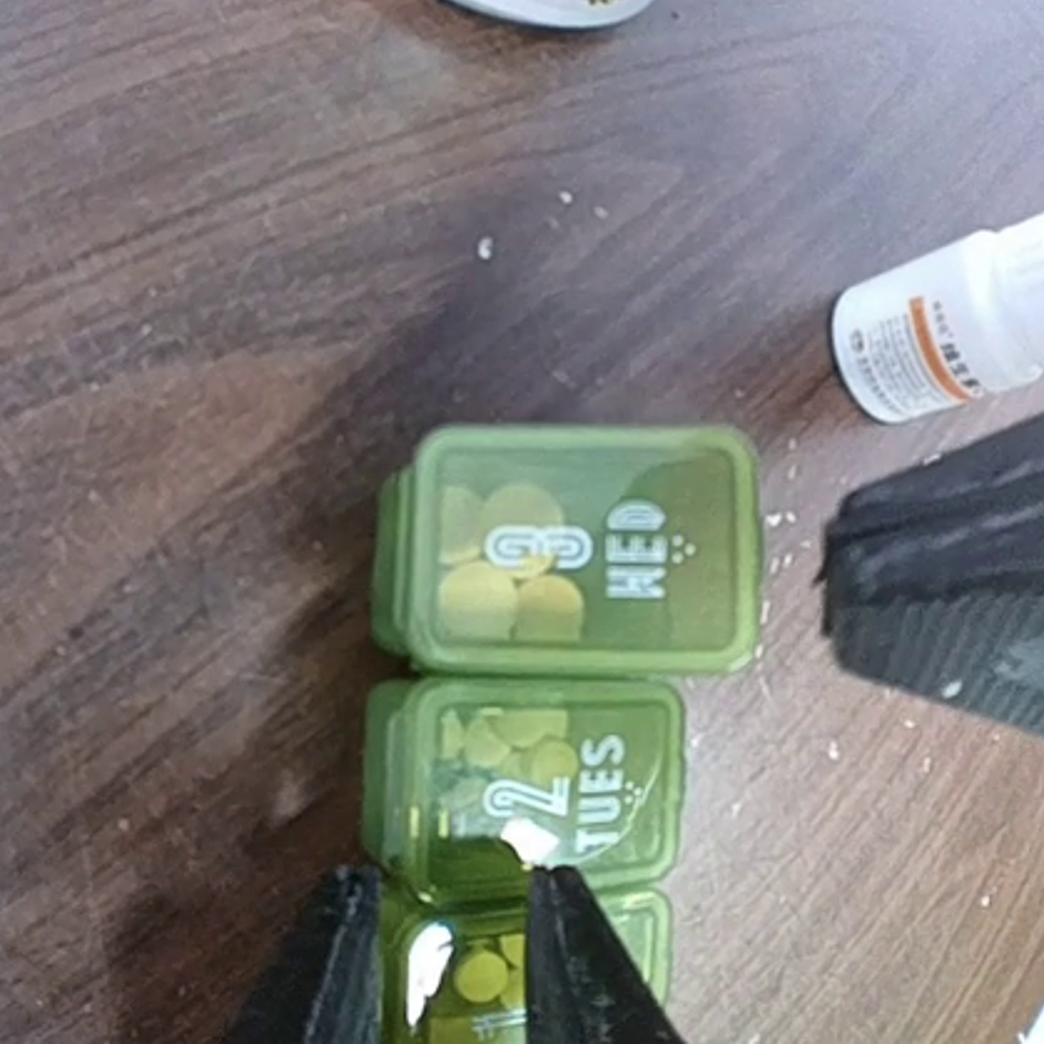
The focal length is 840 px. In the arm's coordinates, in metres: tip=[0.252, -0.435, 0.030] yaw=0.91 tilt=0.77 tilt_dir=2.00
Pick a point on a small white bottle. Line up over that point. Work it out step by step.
Small white bottle: pixel (995, 310)
Going straight down, the gripper lands at: (452, 906)
Error right in the picture: about 0.102 m
Error up in the picture: about 0.092 m
Picture right, in the arm's axes = (cos(yaw), sin(yaw)) = (cos(0.91), sin(0.91)) = (0.614, 0.790)
Picture up, in the arm's axes = (-sin(yaw), cos(yaw)) = (-0.790, 0.614)
Move = error right * picture right + error up * picture up = 0.102 * (0.614, 0.790) + 0.092 * (-0.790, 0.614) = (-0.010, 0.137) m
Target = tip + move = (0.252, -0.435) + (-0.010, 0.137) = (0.242, -0.298) m
Distance to move = sqrt((-0.010)^2 + 0.137^2) = 0.137 m
Lined up to begin with (within 0.02 m)? 0.137 >= 0.02, so no
